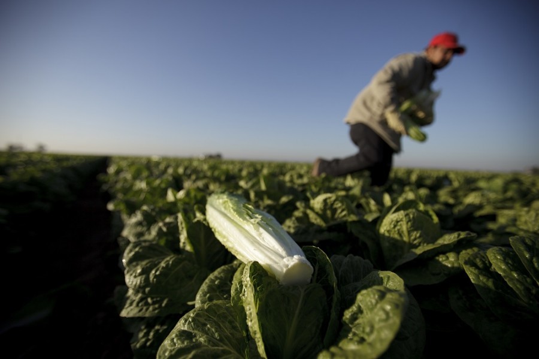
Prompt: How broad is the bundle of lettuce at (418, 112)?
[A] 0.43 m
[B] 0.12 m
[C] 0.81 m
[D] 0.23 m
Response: D

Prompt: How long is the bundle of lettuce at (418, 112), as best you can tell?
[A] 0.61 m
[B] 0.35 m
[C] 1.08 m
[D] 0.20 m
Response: B

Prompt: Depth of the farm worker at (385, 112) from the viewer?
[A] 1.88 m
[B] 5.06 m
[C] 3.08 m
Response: A

